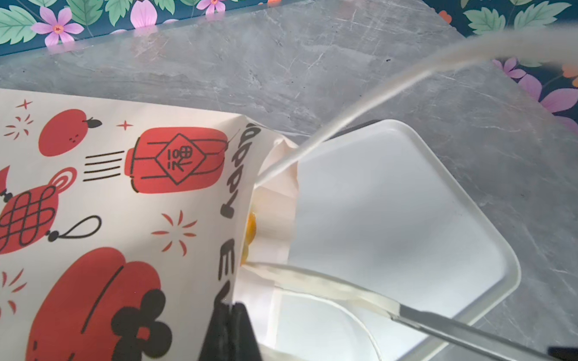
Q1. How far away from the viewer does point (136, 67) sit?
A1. That's 35.8 centimetres.

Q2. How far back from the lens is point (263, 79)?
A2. Around 41.6 centimetres.

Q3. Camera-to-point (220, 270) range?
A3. Point (220, 270) sits about 13.2 centimetres away.

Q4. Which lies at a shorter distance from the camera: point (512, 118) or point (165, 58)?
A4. I'd say point (165, 58).

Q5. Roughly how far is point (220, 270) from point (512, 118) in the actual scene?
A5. Roughly 56.7 centimetres.

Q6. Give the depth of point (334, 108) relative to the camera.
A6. Its depth is about 43.1 centimetres.

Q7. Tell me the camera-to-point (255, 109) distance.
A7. Looks like 38.7 centimetres.

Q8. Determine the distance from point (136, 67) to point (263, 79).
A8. roughly 18.0 centimetres

